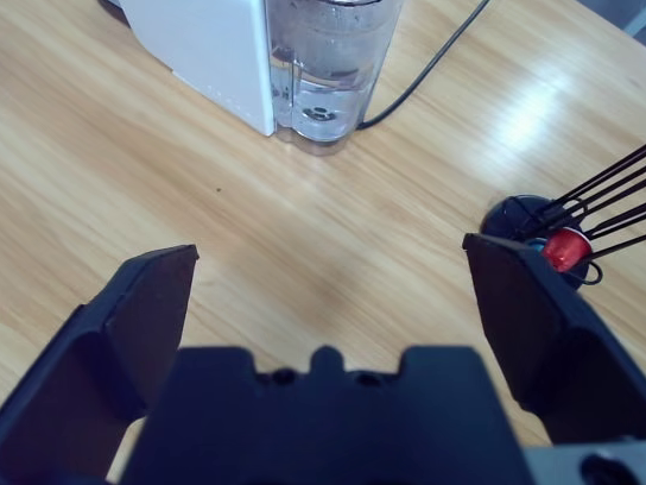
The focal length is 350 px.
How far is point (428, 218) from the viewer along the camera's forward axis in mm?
356

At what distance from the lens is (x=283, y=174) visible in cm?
35.7

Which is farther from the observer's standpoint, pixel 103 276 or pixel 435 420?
pixel 103 276

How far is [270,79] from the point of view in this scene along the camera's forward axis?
0.30 m

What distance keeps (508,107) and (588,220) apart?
151mm

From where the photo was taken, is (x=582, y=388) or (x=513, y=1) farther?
(x=513, y=1)

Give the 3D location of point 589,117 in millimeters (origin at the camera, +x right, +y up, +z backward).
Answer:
(310, 145, -412)

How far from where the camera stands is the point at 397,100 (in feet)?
1.28

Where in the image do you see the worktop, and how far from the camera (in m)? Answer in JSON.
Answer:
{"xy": [115, 164], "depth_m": 0.343}

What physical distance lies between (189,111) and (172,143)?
0.04m

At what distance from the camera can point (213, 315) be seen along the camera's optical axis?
0.31 meters

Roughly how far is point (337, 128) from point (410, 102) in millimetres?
115

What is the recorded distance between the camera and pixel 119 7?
1.233ft

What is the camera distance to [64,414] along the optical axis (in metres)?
0.06

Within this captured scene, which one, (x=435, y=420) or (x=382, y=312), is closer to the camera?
(x=435, y=420)

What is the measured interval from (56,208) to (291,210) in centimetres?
21.4

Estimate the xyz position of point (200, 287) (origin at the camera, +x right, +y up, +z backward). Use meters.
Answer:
(-0.110, -0.040, -0.314)

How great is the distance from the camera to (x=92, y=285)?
11.99 inches
